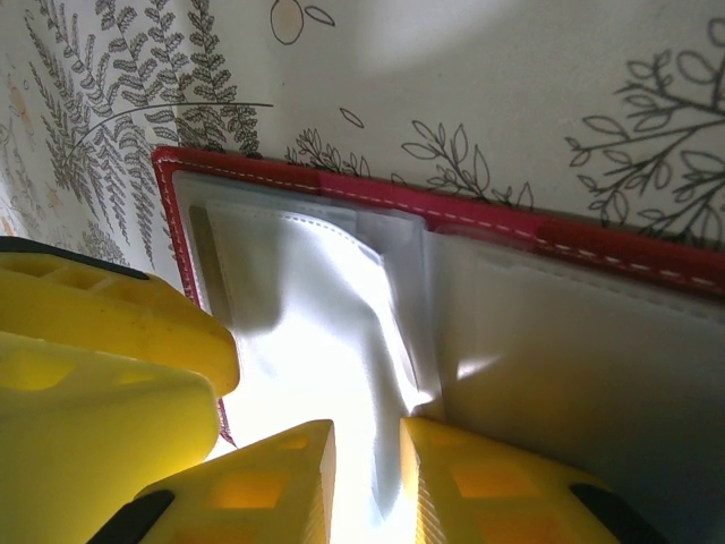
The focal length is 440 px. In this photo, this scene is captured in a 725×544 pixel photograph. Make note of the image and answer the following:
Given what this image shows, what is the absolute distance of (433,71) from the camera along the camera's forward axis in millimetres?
64

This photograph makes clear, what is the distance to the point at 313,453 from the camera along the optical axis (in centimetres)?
7.5

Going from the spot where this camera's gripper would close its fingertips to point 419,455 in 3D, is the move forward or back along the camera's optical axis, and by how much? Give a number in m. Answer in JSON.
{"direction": "back", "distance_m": 0.019}

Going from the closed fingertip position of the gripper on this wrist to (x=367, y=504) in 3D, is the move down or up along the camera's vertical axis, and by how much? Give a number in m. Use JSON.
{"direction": "down", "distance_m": 0.025}

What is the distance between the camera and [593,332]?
60 mm

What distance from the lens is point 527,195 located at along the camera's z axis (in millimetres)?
62

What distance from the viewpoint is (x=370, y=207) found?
79 mm

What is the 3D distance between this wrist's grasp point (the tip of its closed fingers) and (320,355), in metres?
0.022

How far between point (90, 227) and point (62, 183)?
0.024m

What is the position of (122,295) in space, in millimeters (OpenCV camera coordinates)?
(-61, 6, 110)

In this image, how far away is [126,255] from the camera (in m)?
0.176

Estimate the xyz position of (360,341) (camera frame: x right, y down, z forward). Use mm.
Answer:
(-1, 14, 89)

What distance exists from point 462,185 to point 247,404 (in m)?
0.102

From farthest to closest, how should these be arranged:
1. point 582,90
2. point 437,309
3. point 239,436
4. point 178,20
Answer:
point 239,436 > point 178,20 > point 437,309 > point 582,90

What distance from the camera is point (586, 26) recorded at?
5.0 centimetres

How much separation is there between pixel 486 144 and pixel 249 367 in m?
0.092

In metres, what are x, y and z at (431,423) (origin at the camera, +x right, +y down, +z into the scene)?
(0.013, 0.030, 0.086)

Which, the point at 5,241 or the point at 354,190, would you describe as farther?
the point at 5,241

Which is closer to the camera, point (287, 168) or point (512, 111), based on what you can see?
point (512, 111)

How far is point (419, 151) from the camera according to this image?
0.232 ft

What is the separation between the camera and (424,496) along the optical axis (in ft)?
0.221

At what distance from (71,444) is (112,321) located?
0.142ft

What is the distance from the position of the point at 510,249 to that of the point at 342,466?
76mm

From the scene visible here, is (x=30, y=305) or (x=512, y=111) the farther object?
(x=30, y=305)

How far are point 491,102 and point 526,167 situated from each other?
0.010 meters

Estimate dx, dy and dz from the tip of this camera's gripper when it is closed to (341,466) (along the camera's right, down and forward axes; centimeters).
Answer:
(-0.7, 1.4, 2.0)

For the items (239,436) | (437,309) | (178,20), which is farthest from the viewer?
(239,436)
